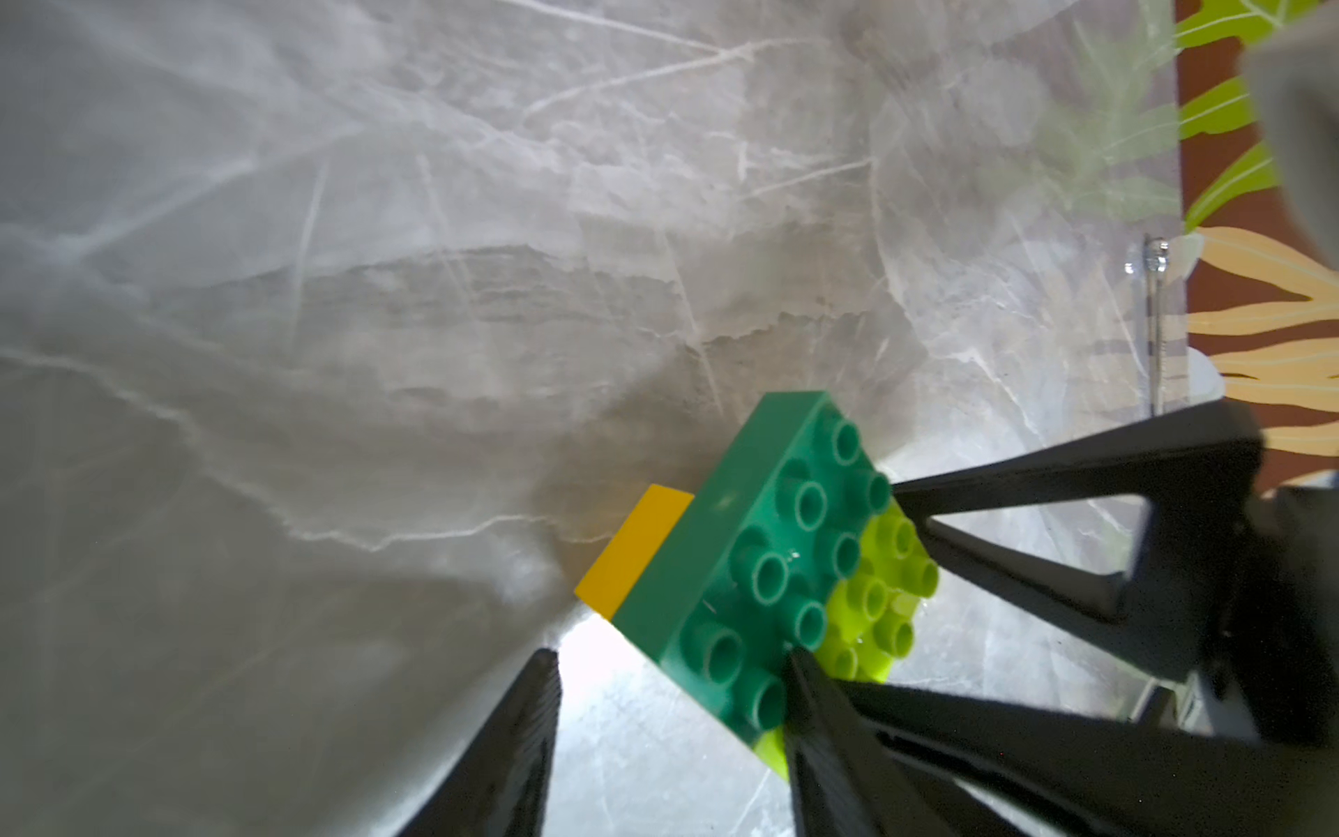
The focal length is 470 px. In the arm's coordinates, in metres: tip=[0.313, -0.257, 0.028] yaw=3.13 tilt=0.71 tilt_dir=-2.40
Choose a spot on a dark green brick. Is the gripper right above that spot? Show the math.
Dark green brick: pixel (761, 564)
Going straight down, the gripper lands at: (666, 679)
Gap right in the image ~ 0.012 m
Gap up in the image ~ 0.023 m
Image right, in the arm's axes = (cos(yaw), sin(yaw)) = (cos(3.13), sin(3.13)) = (-1.000, 0.012)
Image up, in the arm's axes = (-sin(yaw), cos(yaw)) = (-0.012, -1.000)
Move = gap right * image right + gap up * image up = 0.012 * (-1.000, 0.012) + 0.023 * (-0.012, -1.000) = (-0.012, -0.023) m
Target = tip + move = (0.313, -0.257) + (-0.012, -0.023) = (0.301, -0.280) m
Length of the move = sqrt((-0.012)**2 + (-0.023)**2) = 0.026 m
Lined up (within 0.02 m)? 0.026 >= 0.02, so no
